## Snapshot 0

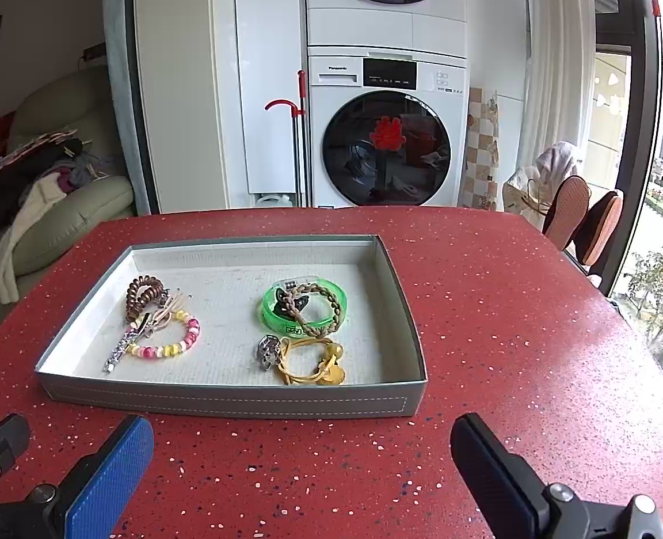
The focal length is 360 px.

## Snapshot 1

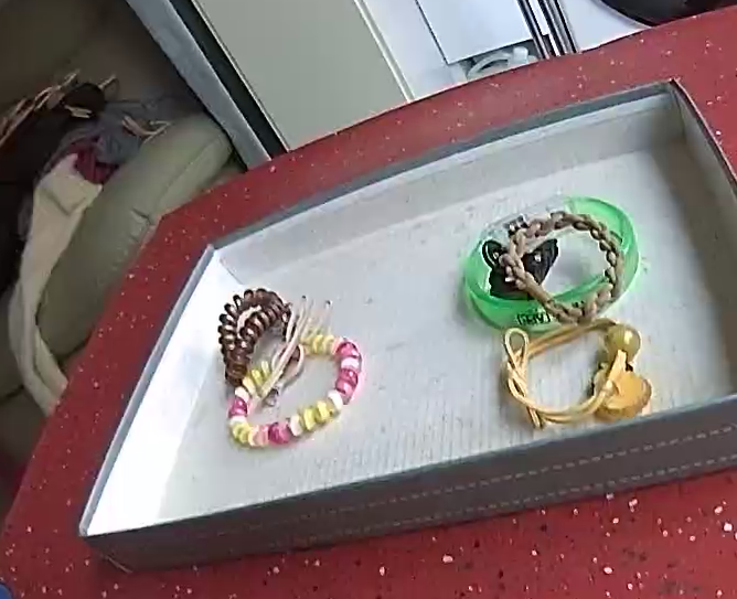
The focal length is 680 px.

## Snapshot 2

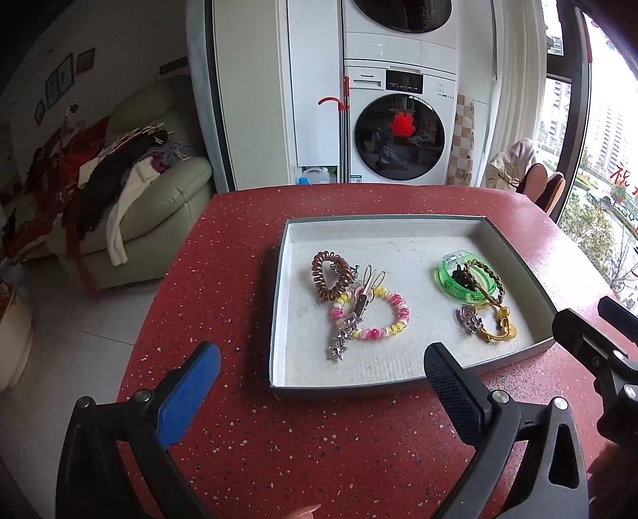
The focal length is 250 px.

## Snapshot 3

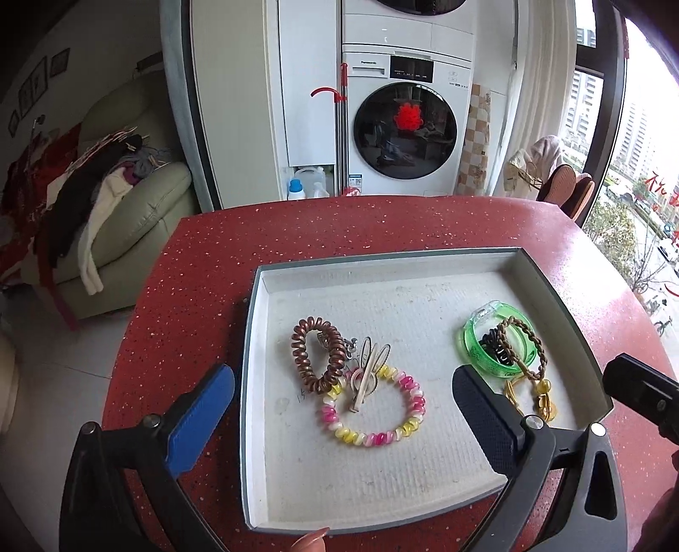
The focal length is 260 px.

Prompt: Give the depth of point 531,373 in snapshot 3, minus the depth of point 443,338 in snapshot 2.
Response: -4 cm.

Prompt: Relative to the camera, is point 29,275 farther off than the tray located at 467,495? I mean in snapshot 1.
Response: Yes.

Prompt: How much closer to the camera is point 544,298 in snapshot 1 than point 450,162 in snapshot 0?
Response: 107 cm.

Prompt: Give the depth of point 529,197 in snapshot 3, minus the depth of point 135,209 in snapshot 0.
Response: -36 cm.

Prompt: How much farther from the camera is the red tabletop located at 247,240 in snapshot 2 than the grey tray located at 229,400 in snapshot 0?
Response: 13 cm.

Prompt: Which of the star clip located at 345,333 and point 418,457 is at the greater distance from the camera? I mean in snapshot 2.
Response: The star clip located at 345,333.

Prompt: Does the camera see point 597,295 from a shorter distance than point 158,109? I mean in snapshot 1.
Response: Yes.

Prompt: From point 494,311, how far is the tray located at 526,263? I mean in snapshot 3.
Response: 9 cm.

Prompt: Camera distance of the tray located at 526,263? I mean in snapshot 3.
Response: 25 cm.

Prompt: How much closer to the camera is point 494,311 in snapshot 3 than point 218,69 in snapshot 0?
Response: 72 cm.

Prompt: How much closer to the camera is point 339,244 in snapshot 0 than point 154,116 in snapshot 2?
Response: 57 cm.

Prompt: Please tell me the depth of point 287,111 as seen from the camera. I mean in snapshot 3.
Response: 97 cm.

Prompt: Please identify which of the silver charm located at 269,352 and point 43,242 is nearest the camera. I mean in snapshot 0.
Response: The silver charm located at 269,352.

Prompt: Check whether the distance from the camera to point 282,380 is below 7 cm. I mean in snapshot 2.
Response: No.

